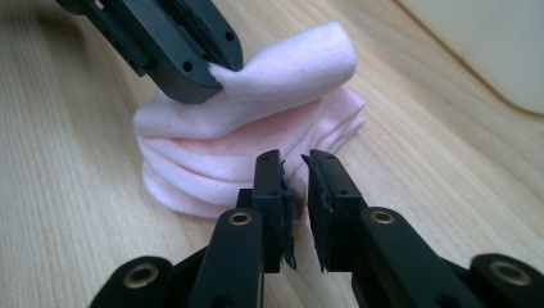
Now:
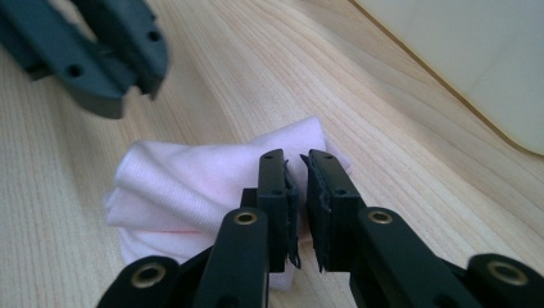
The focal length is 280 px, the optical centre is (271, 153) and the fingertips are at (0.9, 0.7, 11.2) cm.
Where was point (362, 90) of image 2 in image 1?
[360, 50]
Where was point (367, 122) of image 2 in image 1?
[365, 81]
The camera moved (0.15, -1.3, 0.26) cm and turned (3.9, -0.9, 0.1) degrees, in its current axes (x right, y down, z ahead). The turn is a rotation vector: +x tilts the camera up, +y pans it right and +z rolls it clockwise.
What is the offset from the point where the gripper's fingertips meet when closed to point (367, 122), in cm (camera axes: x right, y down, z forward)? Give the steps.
Match in image 1: (365, 81)
Lens distortion: small
With the camera's turn undone = (365, 81) rotated by (-3.9, 0.9, -0.1) degrees = (368, 101)
Parallax in y = 101 - 122 = -21 px
Pixels from centre = 101 - 153 = -52 px
Depth = (focal length * move down - pixels from centre * move ahead) / parallax = (280 * (-1.3) - (-52) * 0.26) / (-21) = (-364 - (-13.52)) / (-21) = -350.48 / (-21) = 16.7 cm
Right of the camera = (x - centre x) * depth / focal length = (367 - 271) * 16.7 / 280 = 5.7 cm
Down from the camera = (y - centre y) * depth / focal length = (122 - 153) * 16.7 / 280 = -1.8 cm
Offset = (right, down, depth) - fingertips = (5.7, -1.8, 16.7) - (0.9, 0.7, 11.2) = (4.8, -2.5, 5.5) cm
If I closed now, would that point be between the fingertips? no
